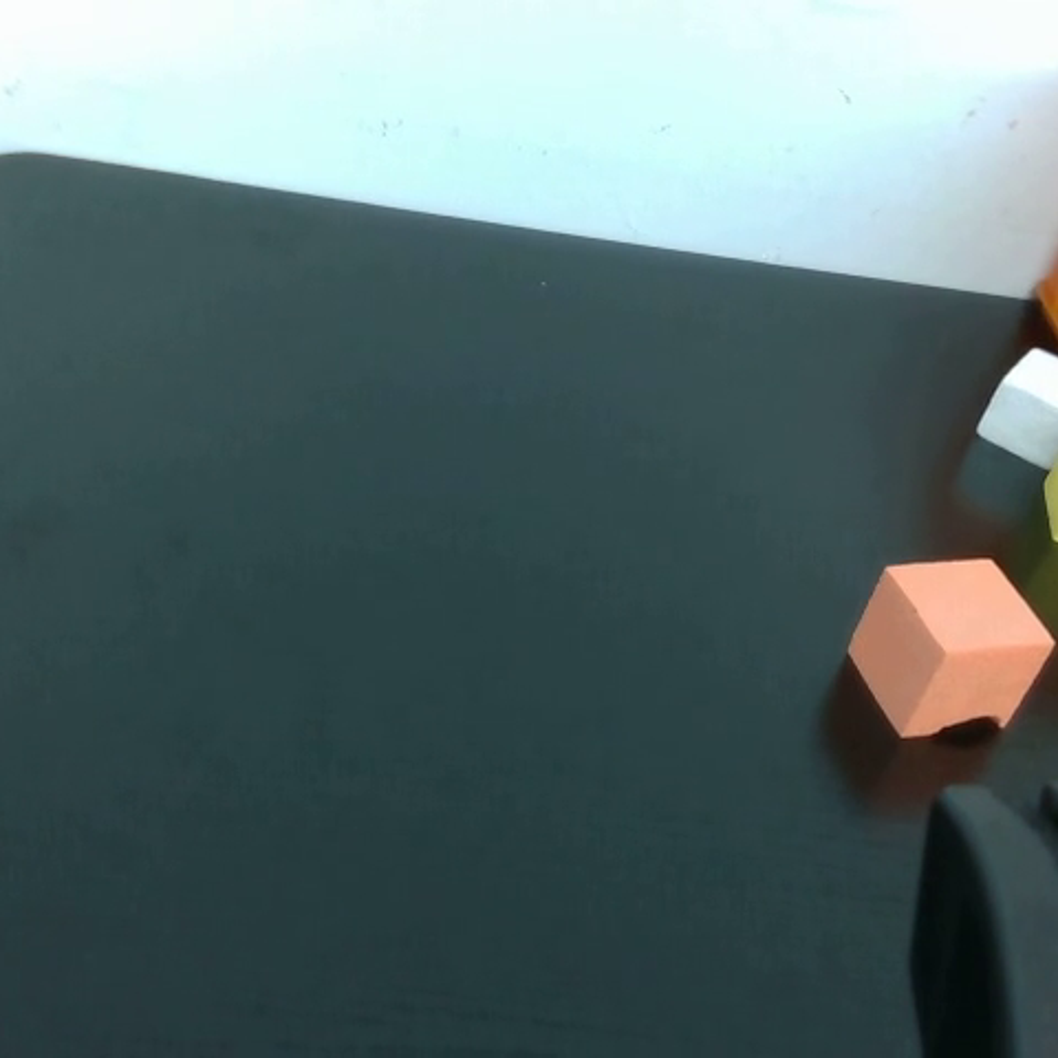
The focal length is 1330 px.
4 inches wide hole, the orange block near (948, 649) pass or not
Yes
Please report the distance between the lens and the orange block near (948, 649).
Approximately 15.2 inches
